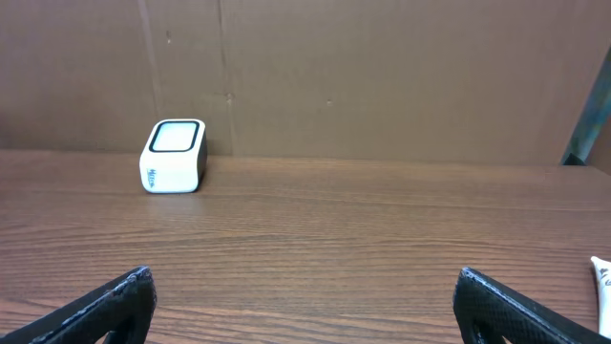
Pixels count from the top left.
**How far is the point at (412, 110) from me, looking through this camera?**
0.581 m

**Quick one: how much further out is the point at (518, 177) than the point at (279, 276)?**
0.224 m

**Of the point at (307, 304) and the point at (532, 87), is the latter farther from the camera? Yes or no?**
yes

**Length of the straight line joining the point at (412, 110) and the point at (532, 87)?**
0.209 m

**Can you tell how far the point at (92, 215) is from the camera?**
0.445 m

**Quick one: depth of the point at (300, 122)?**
0.606 m

